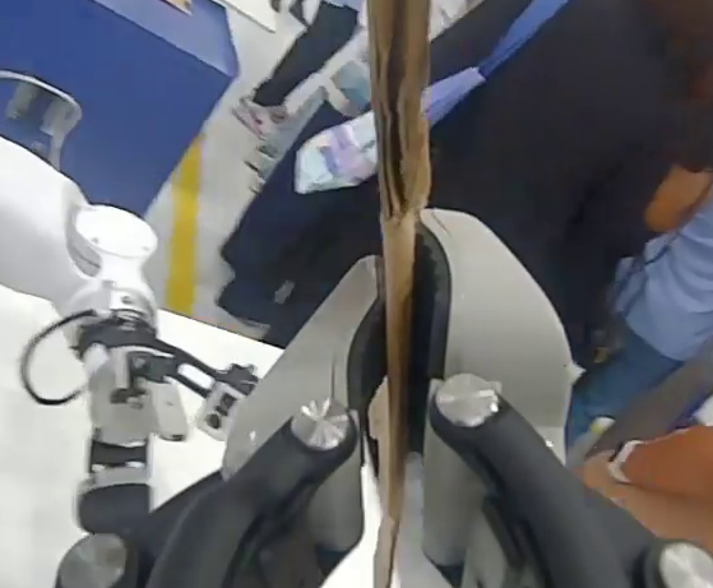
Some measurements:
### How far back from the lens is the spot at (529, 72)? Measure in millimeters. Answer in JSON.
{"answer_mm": 1055}

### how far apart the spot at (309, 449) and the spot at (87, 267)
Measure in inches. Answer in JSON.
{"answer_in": 20.2}

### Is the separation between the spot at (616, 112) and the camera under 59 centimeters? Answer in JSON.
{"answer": false}

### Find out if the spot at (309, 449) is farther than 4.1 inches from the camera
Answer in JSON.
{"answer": false}

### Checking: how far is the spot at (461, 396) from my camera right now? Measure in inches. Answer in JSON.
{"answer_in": 3.5}

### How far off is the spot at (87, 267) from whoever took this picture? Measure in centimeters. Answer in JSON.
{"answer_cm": 54.5}

